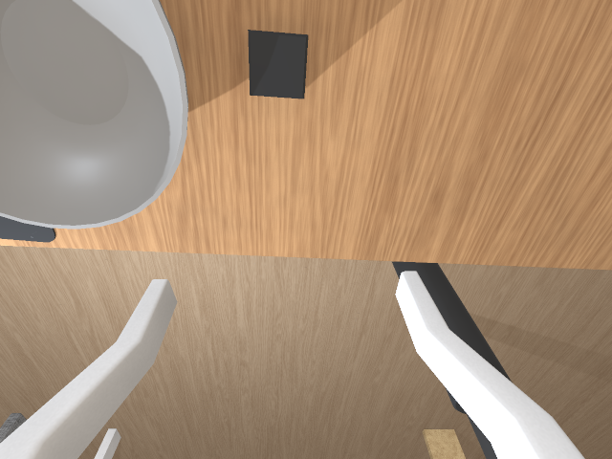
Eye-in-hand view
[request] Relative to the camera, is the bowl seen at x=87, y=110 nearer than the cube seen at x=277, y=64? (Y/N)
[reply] N
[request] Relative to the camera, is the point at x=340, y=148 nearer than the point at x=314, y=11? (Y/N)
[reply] N
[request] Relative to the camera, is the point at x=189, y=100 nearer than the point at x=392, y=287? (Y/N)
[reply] Y
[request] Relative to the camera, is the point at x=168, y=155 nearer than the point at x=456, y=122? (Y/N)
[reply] Y
